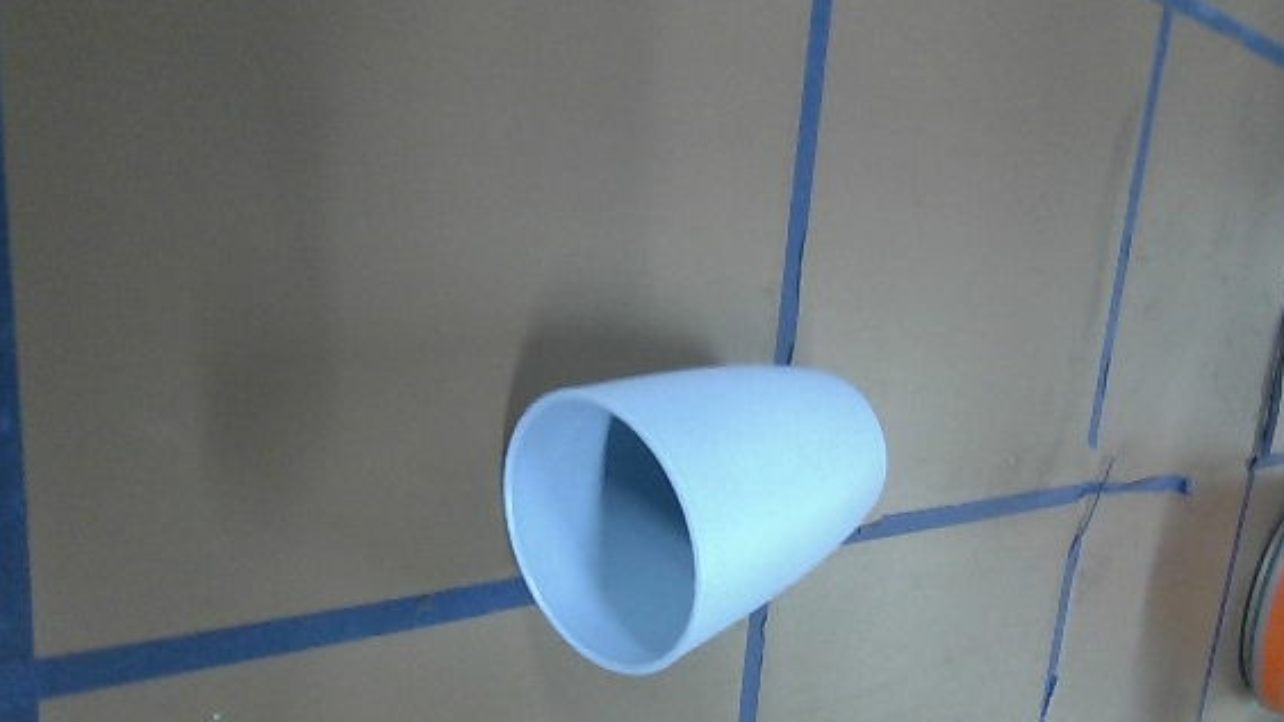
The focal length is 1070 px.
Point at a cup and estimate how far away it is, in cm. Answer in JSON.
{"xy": [702, 527], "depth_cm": 26.0}
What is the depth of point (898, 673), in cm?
47.9
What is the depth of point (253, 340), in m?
0.25
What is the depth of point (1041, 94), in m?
0.45
